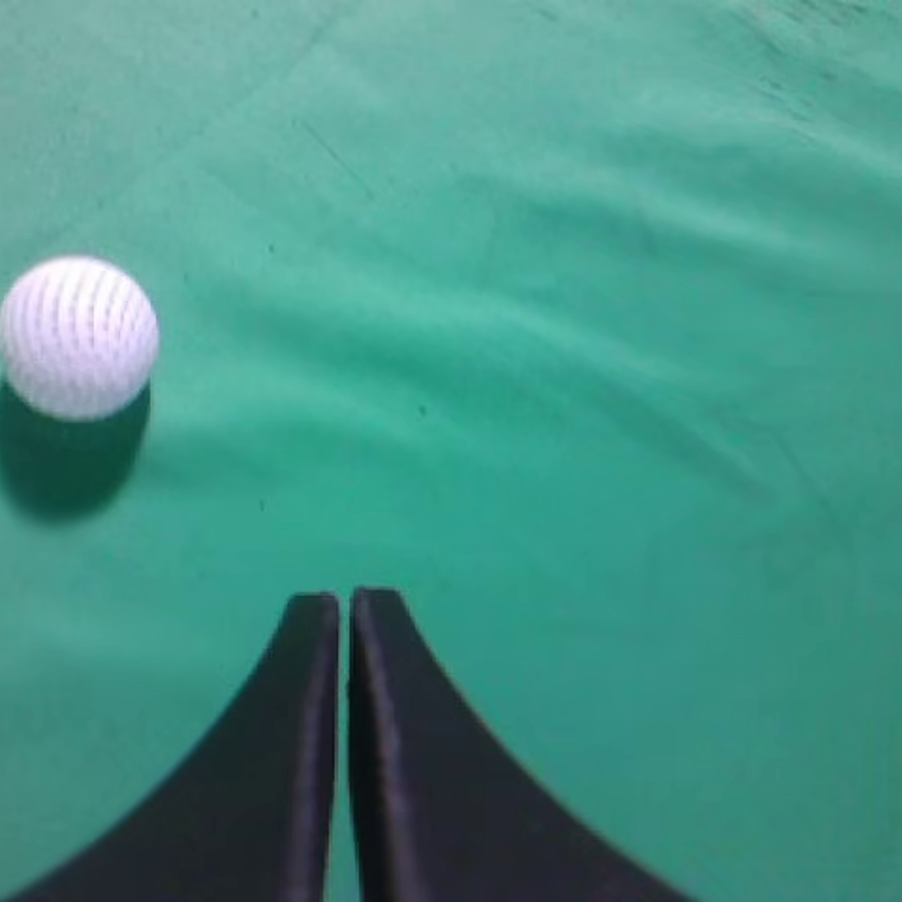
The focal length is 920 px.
**How much must you move, and which ways, to put your fingers on the ball?**
Left by 0.065 m, then up by 0.014 m, then forward by 0.116 m

